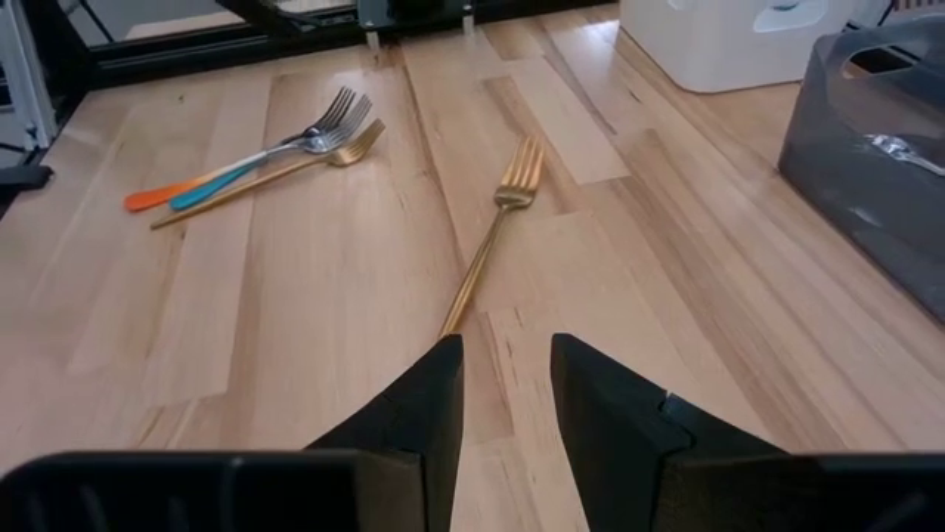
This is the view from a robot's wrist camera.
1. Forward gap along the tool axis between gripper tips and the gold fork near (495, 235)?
~201 millimeters
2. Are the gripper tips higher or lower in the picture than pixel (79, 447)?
Higher
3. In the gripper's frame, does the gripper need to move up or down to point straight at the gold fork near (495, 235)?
Down
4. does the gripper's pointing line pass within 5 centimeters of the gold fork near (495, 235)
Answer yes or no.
Yes
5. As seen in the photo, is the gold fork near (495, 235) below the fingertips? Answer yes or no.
No
